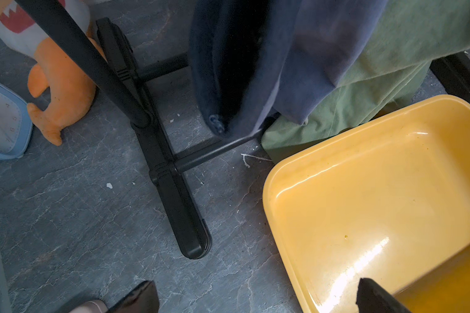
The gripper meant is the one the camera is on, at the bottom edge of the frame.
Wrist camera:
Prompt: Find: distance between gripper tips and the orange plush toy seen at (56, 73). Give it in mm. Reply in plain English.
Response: The separation between the fingertips and the orange plush toy seen at (56, 73) measures 385 millimetres.

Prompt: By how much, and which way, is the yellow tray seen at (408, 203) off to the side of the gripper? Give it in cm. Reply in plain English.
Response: Lining my fingers up with the yellow tray seen at (408, 203) takes a sideways move of 24.2 centimetres right.

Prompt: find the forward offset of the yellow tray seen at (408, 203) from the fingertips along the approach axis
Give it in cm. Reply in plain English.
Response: The forward offset of the yellow tray seen at (408, 203) from the gripper's fingertips along the approach axis is 21.4 centimetres.

